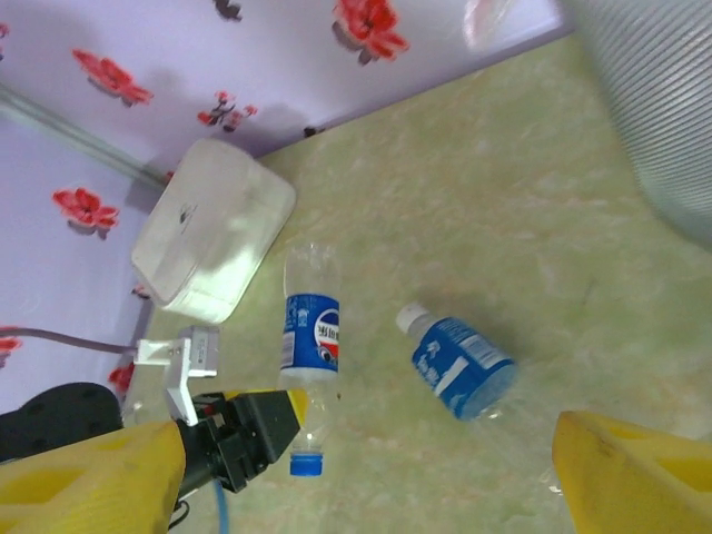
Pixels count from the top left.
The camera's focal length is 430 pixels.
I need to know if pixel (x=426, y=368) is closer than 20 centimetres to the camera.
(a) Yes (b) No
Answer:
(b) No
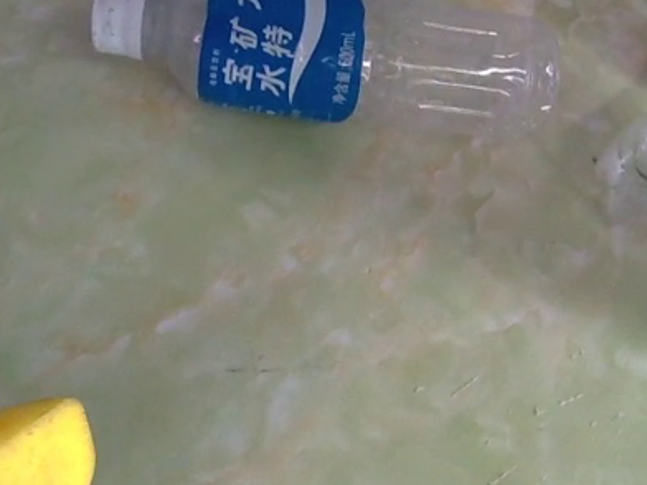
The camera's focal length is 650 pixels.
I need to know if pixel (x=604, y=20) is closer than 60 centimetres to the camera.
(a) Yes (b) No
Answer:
(a) Yes
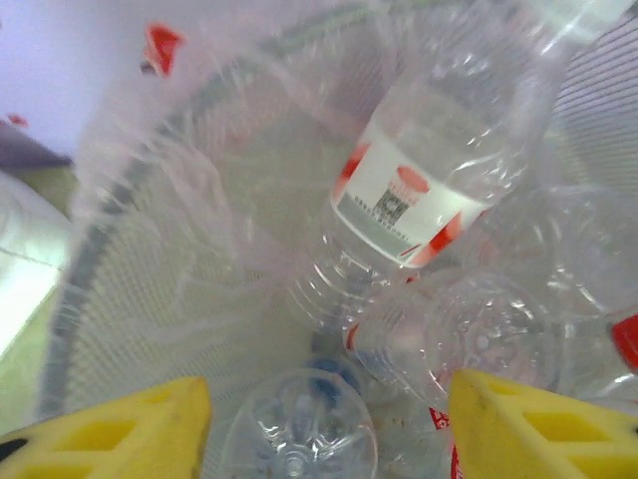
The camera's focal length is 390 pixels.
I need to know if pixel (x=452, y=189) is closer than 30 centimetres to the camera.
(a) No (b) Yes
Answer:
(b) Yes
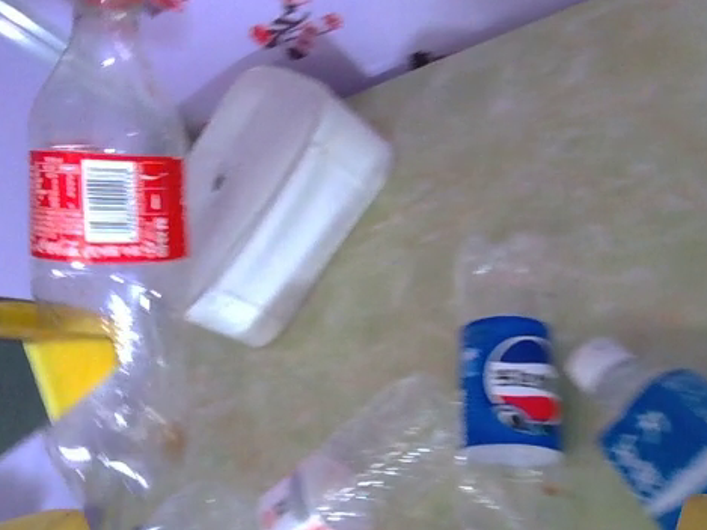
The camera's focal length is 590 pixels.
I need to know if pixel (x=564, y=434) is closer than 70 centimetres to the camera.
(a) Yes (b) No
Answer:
(a) Yes
